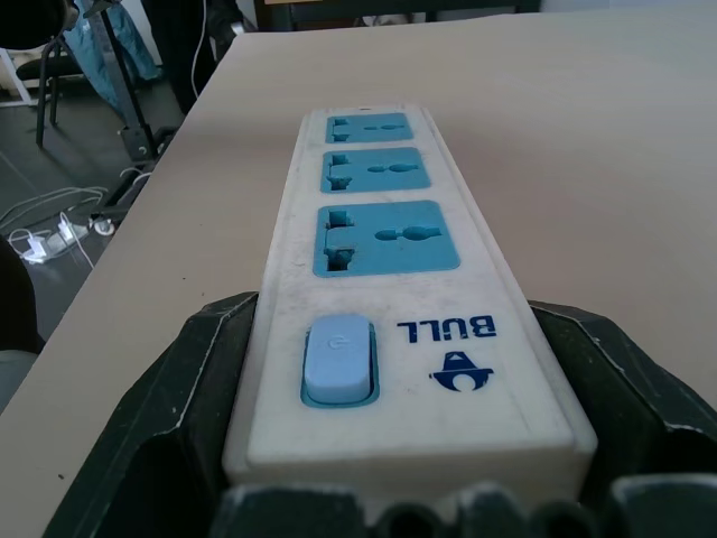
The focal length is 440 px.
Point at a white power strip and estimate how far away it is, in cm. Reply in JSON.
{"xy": [464, 402], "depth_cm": 6.7}
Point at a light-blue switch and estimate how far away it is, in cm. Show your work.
Location: (337, 364)
Endpoints: (305, 359), (370, 359)
Apparent span = 370 - 305 = 65 px
Real span ≈ 1.1 cm
Distance = focal length · real span / apparent span = 440 · 1.1 / 65 = 7.4 cm
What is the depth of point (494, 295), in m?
0.086
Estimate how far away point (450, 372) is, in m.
0.072
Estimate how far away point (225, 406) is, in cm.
6.9
